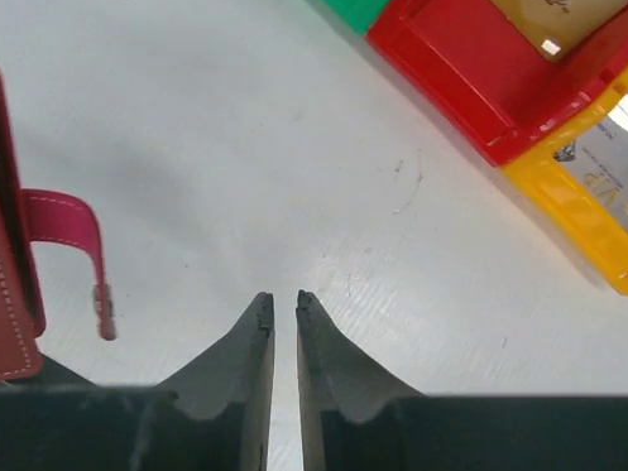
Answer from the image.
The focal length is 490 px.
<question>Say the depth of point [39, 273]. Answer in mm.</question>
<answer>Depth: 321 millimeters.</answer>
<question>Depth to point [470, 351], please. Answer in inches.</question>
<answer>The camera is 13.6 inches from point [470, 351].</answer>
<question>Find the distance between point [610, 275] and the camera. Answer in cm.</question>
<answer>Point [610, 275] sits about 32.2 centimeters away.</answer>
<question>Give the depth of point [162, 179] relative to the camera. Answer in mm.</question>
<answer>It's roughly 328 millimeters from the lens.</answer>
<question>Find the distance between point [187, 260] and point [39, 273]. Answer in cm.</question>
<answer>Straight line: 10.0 centimeters.</answer>
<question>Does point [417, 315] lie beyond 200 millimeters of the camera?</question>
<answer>yes</answer>
